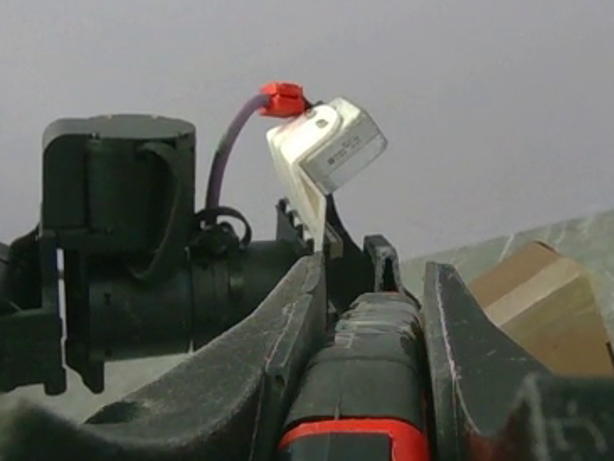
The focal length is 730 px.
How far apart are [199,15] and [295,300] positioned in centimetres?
72.5

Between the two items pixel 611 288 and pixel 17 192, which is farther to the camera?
pixel 17 192

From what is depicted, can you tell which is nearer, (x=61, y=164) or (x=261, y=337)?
(x=261, y=337)

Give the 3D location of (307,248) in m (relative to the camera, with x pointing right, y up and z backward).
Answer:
(0.001, -0.009, -0.380)

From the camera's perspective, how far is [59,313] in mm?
346

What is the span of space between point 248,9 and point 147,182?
0.480 metres

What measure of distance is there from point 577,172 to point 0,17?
0.672 metres

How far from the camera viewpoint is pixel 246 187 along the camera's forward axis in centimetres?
90.9

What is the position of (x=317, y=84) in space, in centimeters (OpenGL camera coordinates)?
(1.3, 16.0, -80.1)

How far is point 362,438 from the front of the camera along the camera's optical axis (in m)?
0.080

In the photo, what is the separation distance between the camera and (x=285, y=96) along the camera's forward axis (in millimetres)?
386

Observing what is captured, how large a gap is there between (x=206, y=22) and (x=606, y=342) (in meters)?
0.542

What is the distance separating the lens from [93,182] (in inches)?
13.30

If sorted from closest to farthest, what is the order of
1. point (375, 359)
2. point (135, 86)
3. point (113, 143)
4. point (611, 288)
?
1. point (375, 359)
2. point (113, 143)
3. point (611, 288)
4. point (135, 86)

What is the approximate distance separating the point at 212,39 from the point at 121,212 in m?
0.504

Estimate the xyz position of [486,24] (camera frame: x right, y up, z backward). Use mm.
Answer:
(183, 209, -712)

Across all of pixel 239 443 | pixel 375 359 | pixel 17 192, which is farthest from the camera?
pixel 17 192

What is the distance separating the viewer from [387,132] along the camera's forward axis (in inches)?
31.94

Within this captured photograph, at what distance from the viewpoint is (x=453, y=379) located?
0.275 feet

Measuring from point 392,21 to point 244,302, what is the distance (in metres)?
0.455

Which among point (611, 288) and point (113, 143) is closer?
point (113, 143)

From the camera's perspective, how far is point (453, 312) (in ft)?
0.357

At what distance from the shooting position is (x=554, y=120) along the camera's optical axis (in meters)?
0.751
